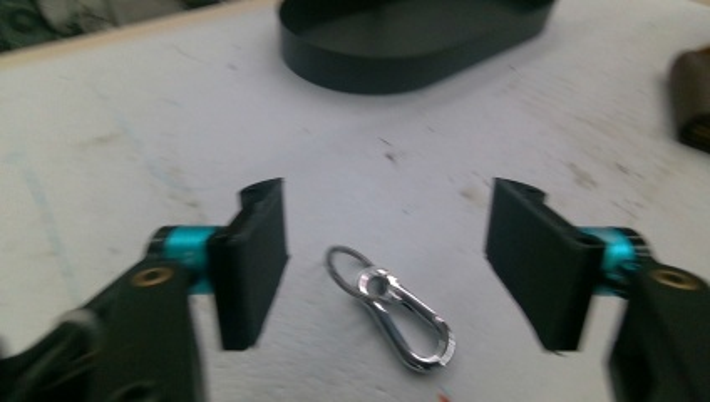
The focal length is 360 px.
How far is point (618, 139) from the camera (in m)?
0.244
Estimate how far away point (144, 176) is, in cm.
20.4
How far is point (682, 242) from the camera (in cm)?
18.8
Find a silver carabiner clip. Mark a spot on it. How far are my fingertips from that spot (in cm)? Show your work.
Where the fingertips would meet: pixel (386, 225), depth: about 11.4 cm
Silver carabiner clip: pixel (392, 295), depth: about 15.8 cm
Forward = object depth - fingertip depth = 15.8 - 11.4 = 4.4 cm
Right of the fingertips: about 0.7 cm
Down from the fingertips: about 3.4 cm
Straight-line distance = sqrt(forward^2 + right^2 + down^2) = sqrt(4.4^2 + 0.7^2 + 3.4^2) = 5.6 cm
